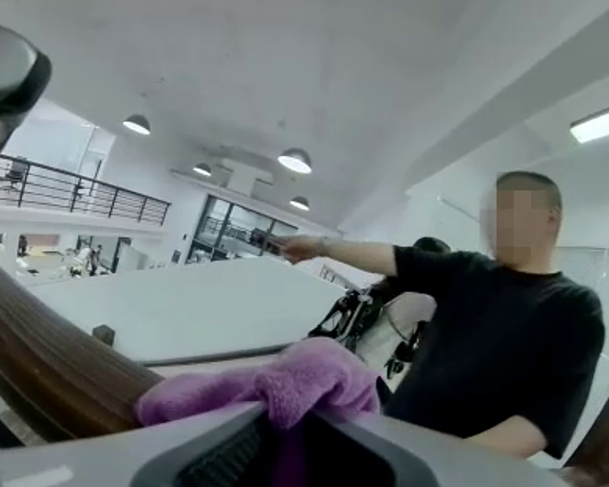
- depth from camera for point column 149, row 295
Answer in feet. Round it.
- Approximately 5 ft.
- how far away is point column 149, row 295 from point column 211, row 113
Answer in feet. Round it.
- My estimate is 16 ft.
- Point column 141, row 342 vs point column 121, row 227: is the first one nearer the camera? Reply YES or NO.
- YES.
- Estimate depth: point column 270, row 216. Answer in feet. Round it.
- Approximately 24 ft.
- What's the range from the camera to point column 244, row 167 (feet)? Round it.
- Roughly 19 ft from the viewpoint.
